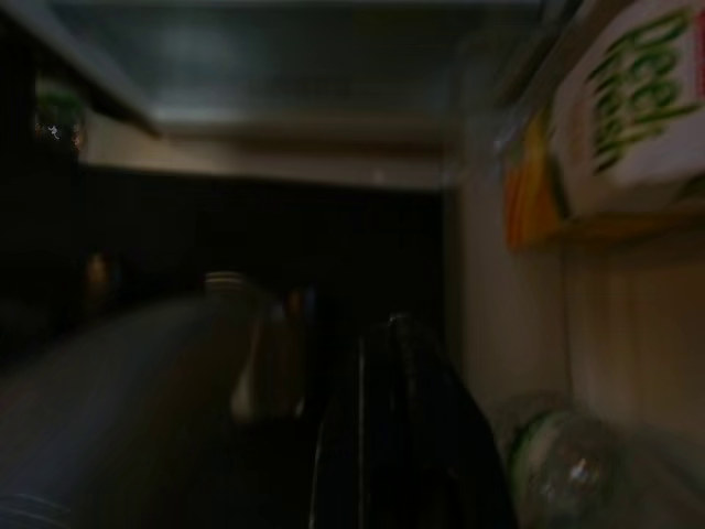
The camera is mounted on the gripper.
extra camera distance the spot at (530, 52) compared to the spot at (429, 459)	12.0 inches
extra camera distance the spot at (442, 157) compared to the spot at (433, 379)	18.6 inches
the spot at (444, 257) depth (from camera)	20.9 inches
the spot at (446, 406) depth	2.8 inches
depth reading for the spot at (347, 485)	2.5 inches
the spot at (444, 257) to the spot at (429, 459) dist	18.9 inches
